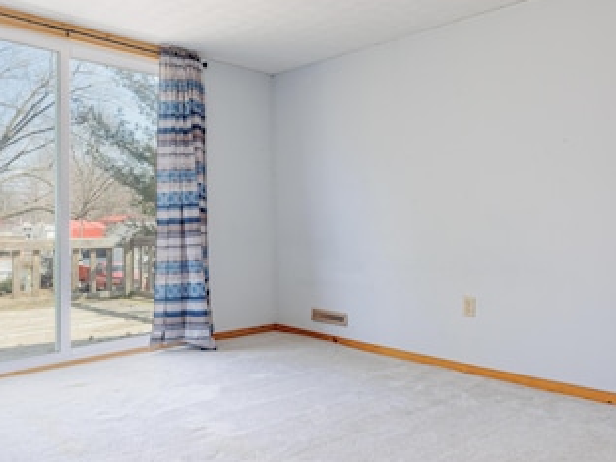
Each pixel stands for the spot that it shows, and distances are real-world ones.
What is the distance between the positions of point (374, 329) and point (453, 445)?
1.69 meters

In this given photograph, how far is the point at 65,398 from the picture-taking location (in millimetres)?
2976

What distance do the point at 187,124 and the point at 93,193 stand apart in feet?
2.69

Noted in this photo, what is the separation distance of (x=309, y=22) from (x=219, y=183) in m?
1.45

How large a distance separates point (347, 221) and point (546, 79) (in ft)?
5.45

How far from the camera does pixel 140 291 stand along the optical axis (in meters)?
4.15

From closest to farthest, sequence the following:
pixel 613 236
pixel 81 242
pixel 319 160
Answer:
1. pixel 613 236
2. pixel 81 242
3. pixel 319 160

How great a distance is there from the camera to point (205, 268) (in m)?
4.10

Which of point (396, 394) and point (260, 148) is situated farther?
point (260, 148)

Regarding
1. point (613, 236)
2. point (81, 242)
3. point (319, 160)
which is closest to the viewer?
point (613, 236)

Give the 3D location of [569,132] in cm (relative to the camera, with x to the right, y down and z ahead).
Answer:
(141, -54, 316)

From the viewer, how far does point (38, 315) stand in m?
3.56

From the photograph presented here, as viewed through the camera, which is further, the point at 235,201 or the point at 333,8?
the point at 235,201

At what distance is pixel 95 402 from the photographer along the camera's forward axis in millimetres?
2922

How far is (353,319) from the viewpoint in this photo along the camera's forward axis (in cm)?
425

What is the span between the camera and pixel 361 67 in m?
4.16

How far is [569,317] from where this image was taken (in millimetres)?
3179

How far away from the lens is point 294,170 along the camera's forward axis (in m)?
4.64

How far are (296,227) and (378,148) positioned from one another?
100 centimetres

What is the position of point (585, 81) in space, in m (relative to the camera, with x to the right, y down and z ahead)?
(1.47, -0.80, 3.09)

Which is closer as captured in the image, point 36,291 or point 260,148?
point 36,291

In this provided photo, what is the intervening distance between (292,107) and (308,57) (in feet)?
1.49

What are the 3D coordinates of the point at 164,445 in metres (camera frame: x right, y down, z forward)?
(-0.60, 0.89, 2.39)
